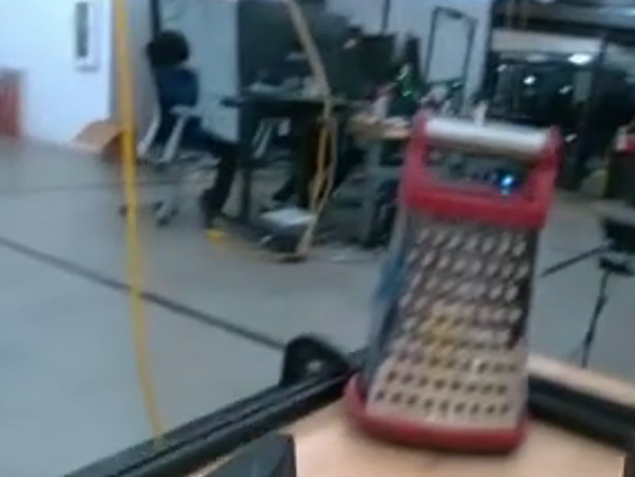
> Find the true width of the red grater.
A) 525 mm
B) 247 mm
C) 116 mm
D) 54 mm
C
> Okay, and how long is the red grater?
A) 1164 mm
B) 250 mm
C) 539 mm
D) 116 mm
B
